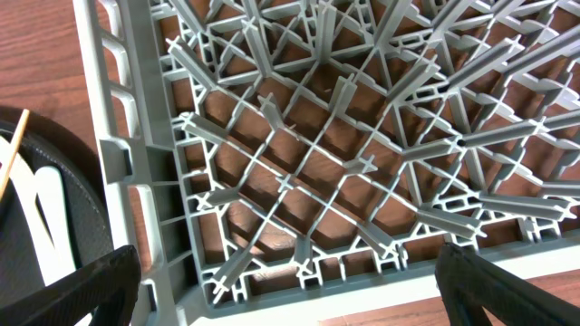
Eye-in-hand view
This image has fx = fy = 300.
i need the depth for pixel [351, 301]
237 mm
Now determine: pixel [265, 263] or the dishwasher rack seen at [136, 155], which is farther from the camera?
Pixel [265, 263]
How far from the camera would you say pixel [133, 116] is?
223 mm
